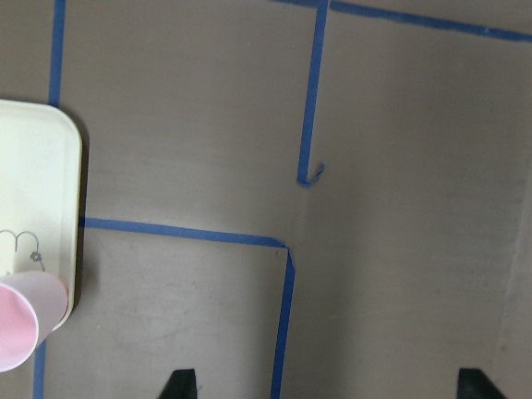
Question: you're the gripper. is the paper cup located at (33, 296) less than 200mm from your fingertips?
Answer: no

